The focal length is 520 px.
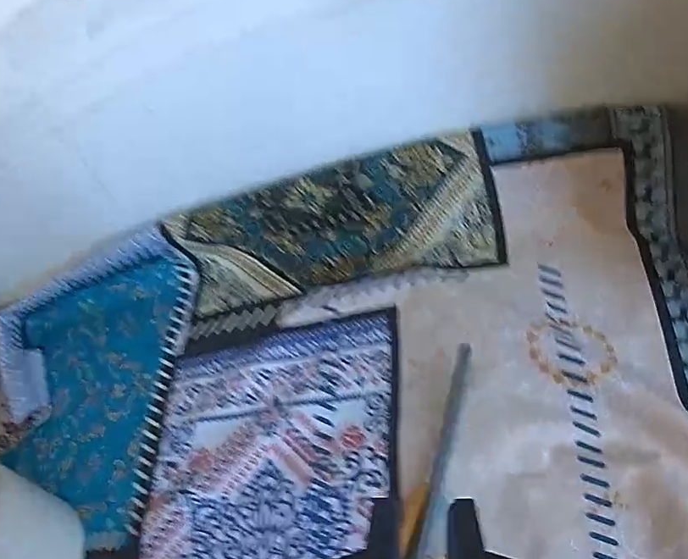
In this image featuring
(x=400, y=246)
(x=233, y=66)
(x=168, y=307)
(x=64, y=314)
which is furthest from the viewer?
(x=64, y=314)

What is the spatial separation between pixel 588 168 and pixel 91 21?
1.100 ft

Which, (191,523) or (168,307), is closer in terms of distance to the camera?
(191,523)

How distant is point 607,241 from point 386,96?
6.69 inches

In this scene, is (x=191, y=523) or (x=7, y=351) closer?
(x=191, y=523)

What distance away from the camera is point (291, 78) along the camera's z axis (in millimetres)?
313

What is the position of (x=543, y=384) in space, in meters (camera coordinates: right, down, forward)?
(0.107, 0.055, 0.262)

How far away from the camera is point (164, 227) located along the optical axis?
39.2cm

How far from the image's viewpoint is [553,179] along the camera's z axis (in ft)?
1.06

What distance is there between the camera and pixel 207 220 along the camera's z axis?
38.5cm

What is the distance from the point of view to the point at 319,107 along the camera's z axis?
0.33 m

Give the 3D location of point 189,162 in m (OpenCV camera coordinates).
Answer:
(-0.113, -0.089, 0.367)

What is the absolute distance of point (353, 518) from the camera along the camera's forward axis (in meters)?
0.25

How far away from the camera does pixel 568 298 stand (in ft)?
0.98

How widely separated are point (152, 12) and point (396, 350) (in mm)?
264

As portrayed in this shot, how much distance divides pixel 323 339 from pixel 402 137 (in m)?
0.14

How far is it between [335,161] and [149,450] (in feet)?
0.77

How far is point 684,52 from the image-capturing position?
250 mm

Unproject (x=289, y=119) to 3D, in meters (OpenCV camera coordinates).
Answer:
(-0.038, -0.107, 0.336)

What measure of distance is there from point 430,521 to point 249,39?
292 mm

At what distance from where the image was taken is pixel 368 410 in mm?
295

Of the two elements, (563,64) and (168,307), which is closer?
(563,64)

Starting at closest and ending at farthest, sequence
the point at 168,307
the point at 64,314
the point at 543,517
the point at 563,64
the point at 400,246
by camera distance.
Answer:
the point at 543,517 → the point at 563,64 → the point at 400,246 → the point at 168,307 → the point at 64,314
